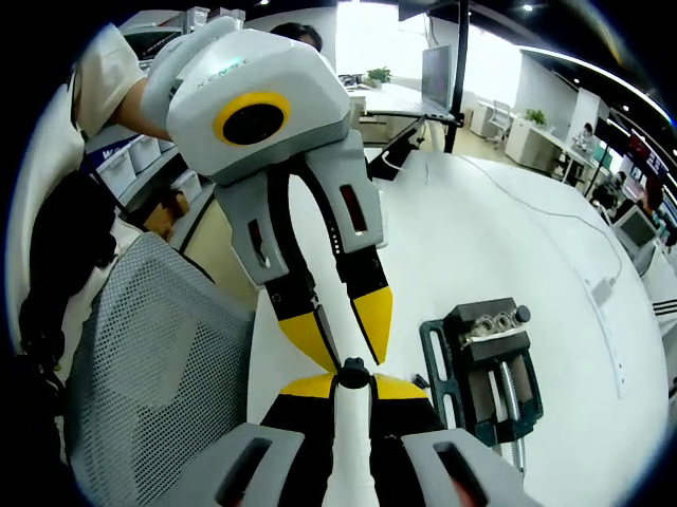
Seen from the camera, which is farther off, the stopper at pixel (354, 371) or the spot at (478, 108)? My answer is the spot at (478, 108).
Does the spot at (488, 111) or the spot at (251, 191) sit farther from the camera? It would be the spot at (488, 111).
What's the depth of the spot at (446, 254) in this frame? Its depth is about 30.1 cm.
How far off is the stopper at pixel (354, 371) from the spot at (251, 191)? Around 11.2 cm, point to point.
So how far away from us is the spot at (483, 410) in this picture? Roughly 14.7 cm from the viewpoint.
